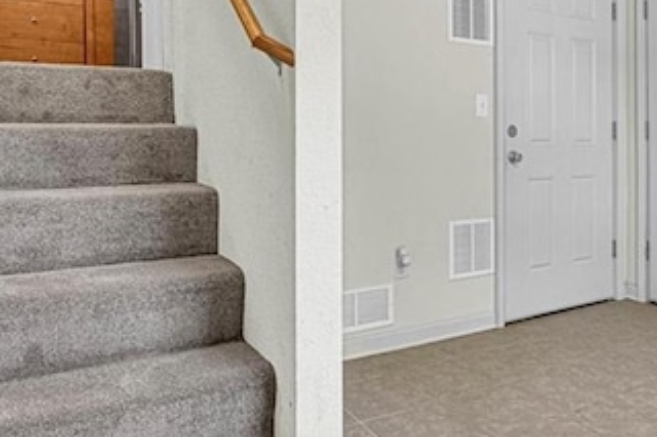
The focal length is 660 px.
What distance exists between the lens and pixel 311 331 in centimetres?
164

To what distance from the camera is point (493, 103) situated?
3.44 m

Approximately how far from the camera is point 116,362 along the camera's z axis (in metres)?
1.86

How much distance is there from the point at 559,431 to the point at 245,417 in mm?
1188

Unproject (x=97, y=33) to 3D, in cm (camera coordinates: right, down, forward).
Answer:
(-156, -129, 490)

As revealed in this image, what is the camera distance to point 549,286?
12.2 feet

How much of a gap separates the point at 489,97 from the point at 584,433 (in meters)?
1.83

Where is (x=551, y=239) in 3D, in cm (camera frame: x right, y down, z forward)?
(130, 12, 372)

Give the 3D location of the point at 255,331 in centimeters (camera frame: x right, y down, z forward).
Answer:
(-19, 31, 189)

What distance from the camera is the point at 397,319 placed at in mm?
3274

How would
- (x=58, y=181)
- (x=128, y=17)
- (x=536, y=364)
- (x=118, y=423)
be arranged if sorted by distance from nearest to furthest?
(x=118, y=423), (x=58, y=181), (x=536, y=364), (x=128, y=17)

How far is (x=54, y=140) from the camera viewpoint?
229 cm

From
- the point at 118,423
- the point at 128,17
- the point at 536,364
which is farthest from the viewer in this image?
the point at 128,17

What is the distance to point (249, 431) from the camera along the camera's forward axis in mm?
1751

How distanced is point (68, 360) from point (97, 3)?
372cm

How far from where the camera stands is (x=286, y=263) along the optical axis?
5.47 ft

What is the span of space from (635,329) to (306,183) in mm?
2567

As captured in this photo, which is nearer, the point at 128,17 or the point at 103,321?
the point at 103,321

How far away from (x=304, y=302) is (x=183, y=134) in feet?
3.44

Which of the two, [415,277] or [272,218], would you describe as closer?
[272,218]

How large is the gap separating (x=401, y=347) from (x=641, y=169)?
6.44 feet

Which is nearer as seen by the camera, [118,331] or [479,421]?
[118,331]

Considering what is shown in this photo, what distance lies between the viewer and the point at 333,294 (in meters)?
1.65
